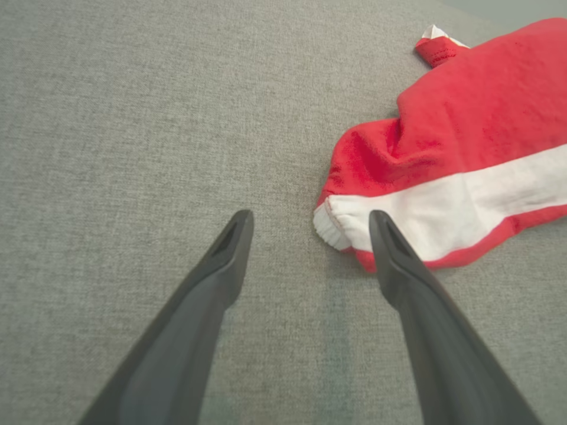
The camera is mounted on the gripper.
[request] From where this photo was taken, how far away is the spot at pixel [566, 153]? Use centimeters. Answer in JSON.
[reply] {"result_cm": 13.7}
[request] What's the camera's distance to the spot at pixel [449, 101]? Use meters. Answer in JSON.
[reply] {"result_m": 0.138}
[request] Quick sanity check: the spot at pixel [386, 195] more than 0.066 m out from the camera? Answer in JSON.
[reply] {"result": true}
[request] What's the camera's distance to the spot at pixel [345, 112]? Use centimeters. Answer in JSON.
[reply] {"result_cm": 17.6}
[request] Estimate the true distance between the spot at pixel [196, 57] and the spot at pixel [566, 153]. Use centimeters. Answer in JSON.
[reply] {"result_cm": 21.3}
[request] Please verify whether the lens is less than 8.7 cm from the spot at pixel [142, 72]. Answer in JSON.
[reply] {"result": false}
